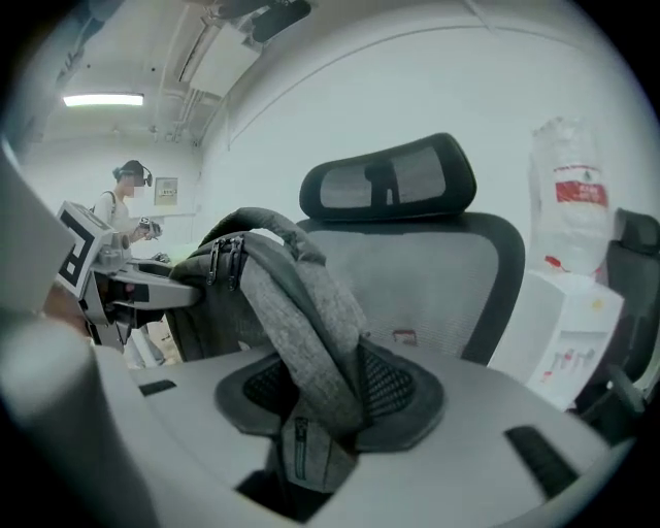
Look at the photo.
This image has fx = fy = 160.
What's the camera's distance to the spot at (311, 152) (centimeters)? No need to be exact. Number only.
79
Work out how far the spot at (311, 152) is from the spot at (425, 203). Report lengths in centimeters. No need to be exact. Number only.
82
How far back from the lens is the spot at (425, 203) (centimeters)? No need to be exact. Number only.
24
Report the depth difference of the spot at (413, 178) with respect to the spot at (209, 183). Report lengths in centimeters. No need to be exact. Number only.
-170
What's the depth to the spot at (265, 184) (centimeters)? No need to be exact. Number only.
108
